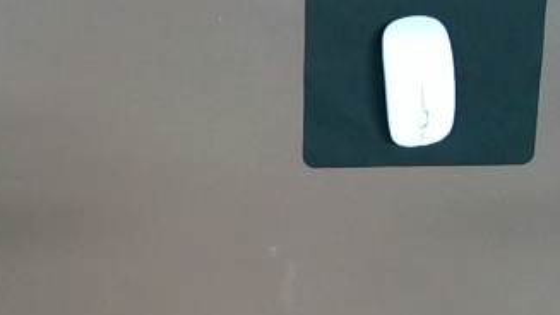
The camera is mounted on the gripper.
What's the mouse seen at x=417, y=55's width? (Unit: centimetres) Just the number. 6.0
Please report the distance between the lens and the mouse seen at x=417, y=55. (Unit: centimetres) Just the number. 55.5
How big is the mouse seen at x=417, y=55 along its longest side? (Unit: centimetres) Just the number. 11.0
